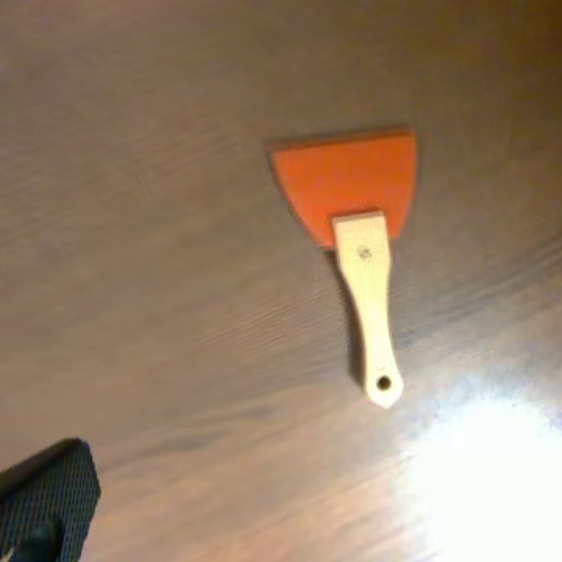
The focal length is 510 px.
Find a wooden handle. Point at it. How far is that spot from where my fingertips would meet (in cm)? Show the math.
Where the fingertips would meet: at (331, 465), depth: about 9.5 cm
Wooden handle: at (359, 228), depth: about 33.4 cm
Forward = object depth - fingertip depth = 33.4 - 9.5 = 23.9 cm
Right of the fingertips: about 1.8 cm
Down from the fingertips: about -6.8 cm
Total distance = sqrt(forward^2 + right^2 + down^2) = sqrt(23.9^2 + 1.8^2 + (-6.8)^2) = 24.9 cm
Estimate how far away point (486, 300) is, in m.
0.37
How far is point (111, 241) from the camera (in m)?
0.33
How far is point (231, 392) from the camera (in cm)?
34.6
